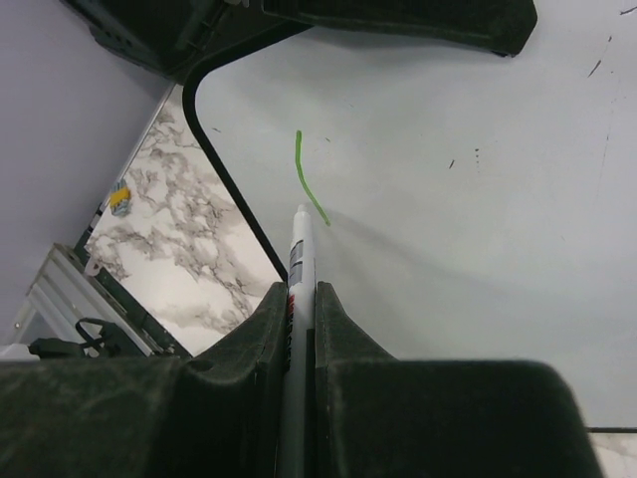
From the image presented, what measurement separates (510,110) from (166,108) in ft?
1.755

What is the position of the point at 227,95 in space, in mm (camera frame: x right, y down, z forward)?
(-40, -62, 164)

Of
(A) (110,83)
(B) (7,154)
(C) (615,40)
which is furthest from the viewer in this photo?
(A) (110,83)

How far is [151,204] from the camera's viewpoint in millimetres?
533

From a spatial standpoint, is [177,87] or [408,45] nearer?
[408,45]

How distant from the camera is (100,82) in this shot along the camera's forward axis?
0.539 metres

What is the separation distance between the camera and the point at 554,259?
190 millimetres

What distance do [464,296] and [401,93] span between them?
118 millimetres

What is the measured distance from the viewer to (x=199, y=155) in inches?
20.35

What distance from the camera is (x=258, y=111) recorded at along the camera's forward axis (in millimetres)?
166

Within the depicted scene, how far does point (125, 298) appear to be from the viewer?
0.520 metres

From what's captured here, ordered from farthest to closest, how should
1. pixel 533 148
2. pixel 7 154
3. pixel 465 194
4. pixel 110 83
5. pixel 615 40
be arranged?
pixel 110 83, pixel 7 154, pixel 465 194, pixel 533 148, pixel 615 40

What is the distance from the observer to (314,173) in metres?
0.181

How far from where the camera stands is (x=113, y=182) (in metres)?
0.622

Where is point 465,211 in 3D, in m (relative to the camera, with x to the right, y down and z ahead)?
(0.068, -0.014, 0.183)

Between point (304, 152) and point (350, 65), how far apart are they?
0.043 m

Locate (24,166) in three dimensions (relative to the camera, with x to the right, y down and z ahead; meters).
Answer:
(-0.399, -0.100, 0.519)

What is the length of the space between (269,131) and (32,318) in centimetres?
61.3

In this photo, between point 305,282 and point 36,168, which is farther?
point 36,168

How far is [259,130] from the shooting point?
0.172 metres

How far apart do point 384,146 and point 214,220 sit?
0.348m

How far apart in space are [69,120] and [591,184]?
1.998 feet

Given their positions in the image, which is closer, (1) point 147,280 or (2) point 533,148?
(2) point 533,148
